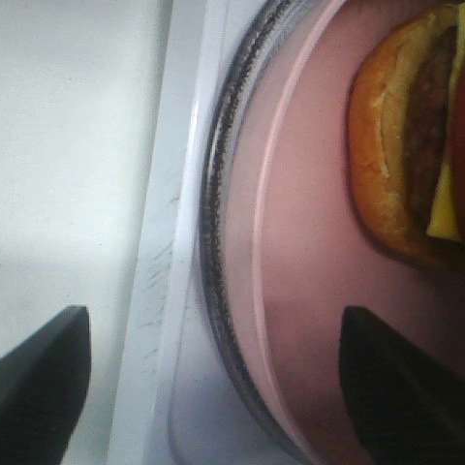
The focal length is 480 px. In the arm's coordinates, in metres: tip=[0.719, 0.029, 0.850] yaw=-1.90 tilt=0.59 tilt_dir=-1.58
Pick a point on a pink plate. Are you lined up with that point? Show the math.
Pink plate: pixel (302, 261)
Where the gripper would land: (89, 252)
Gap right in the picture: about 0.065 m
Gap up in the picture: about 0.000 m
Picture right, in the arm's axes = (cos(yaw), sin(yaw)) = (cos(-1.90), sin(-1.90)) = (-0.323, -0.946)
Picture up, in the arm's axes = (-sin(yaw), cos(yaw)) = (0.946, -0.323)
Move = gap right * picture right + gap up * picture up = 0.065 * (-0.323, -0.946) + 0.000 * (0.946, -0.323) = (-0.021, -0.061) m
Target = tip + move = (0.719, 0.029) + (-0.021, -0.061) = (0.698, -0.032) m
Length of the move = sqrt((-0.021)^2 + (-0.061)^2) = 0.065 m
Lined up (within 0.02 m)? 0.065 >= 0.02, so no
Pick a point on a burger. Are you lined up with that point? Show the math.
Burger: pixel (438, 101)
Where the gripper would land: (89, 252)
Gap right in the picture: about 0.089 m
Gap up in the picture: about 0.061 m
Picture right, in the arm's axes = (cos(yaw), sin(yaw)) = (cos(-1.90), sin(-1.90)) = (-0.323, -0.946)
Picture up, in the arm's axes = (-sin(yaw), cos(yaw)) = (0.946, -0.323)
Move = gap right * picture right + gap up * picture up = 0.089 * (-0.323, -0.946) + 0.061 * (0.946, -0.323) = (0.029, -0.104) m
Target = tip + move = (0.719, 0.029) + (0.029, -0.104) = (0.748, -0.075) m
Length of the move = sqrt(0.029^2 + (-0.104)^2) = 0.108 m
Lined up (within 0.02 m)? 0.108 >= 0.02, so no
